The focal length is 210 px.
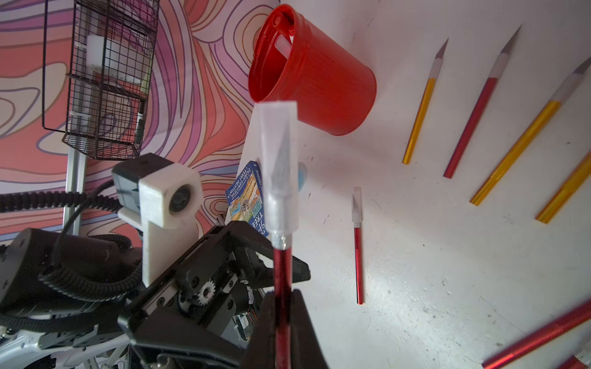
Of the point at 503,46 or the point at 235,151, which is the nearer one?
the point at 503,46

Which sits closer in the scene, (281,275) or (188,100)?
(281,275)

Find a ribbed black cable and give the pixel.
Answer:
(48, 200)

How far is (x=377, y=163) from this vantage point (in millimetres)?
286

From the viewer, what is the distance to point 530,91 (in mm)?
182

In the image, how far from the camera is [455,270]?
208 millimetres

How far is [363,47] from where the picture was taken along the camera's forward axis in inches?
12.91

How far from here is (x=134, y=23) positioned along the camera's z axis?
395mm

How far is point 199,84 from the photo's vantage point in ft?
1.891

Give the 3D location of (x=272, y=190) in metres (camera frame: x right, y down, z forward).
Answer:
(-0.005, 0.002, 0.082)

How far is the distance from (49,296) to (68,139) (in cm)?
43.9

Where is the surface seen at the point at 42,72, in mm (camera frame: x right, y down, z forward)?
(-490, -211, 416)

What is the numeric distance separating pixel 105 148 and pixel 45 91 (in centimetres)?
13.8

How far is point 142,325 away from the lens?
13.2 cm

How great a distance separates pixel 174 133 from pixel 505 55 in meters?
0.652

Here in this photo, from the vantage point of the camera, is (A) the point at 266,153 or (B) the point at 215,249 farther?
(B) the point at 215,249

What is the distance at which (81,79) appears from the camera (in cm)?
41.5

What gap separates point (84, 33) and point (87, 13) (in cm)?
3.5
